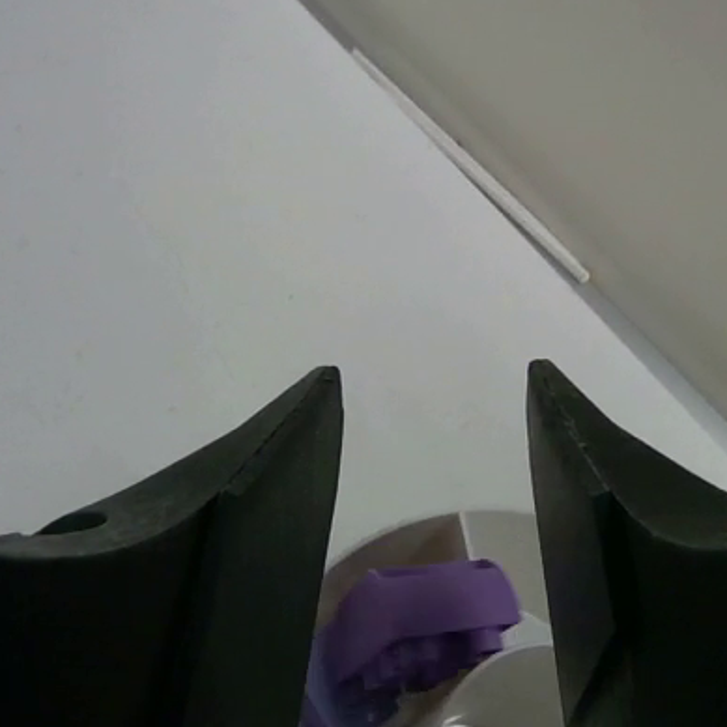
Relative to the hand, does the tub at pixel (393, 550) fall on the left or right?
left
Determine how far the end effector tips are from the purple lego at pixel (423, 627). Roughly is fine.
6 cm
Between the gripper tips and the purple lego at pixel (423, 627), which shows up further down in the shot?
the purple lego at pixel (423, 627)
